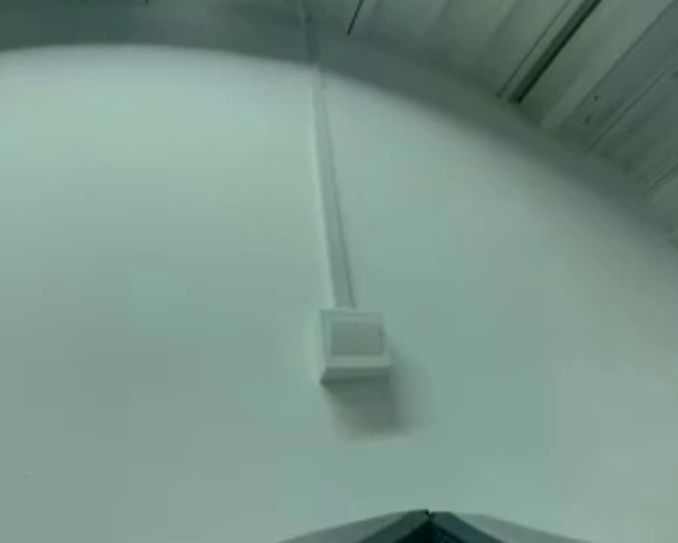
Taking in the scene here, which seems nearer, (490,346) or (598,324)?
(490,346)

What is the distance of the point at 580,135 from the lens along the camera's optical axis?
151.3 cm

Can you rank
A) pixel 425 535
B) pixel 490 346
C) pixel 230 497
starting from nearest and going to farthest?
pixel 425 535 < pixel 230 497 < pixel 490 346

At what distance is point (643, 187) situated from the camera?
1.732m

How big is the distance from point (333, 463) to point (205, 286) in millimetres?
274

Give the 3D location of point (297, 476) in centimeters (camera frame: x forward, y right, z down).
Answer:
(33.4, -5.5, 22.1)

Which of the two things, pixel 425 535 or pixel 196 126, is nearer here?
pixel 425 535

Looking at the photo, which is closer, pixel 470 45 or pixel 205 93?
pixel 205 93

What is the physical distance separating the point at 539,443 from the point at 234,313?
0.497 m

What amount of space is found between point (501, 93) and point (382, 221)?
1207mm

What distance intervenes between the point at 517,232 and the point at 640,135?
1609mm

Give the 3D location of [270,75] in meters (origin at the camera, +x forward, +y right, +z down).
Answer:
(0.821, -0.179, -0.478)

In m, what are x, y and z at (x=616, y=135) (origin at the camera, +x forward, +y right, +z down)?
(1.481, 1.463, -0.848)

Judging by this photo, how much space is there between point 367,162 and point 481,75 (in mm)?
1010

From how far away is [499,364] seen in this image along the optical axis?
0.498 metres

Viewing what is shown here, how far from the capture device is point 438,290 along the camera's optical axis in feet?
1.824

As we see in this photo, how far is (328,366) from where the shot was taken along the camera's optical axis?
38.0 centimetres

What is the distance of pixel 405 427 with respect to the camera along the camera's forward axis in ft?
1.302

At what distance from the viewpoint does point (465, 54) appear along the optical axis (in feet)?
4.093

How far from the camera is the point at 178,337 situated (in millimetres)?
398

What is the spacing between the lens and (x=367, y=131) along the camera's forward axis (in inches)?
30.88

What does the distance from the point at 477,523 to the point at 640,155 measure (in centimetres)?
243.2

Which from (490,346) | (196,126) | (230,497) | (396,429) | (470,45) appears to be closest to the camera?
(230,497)
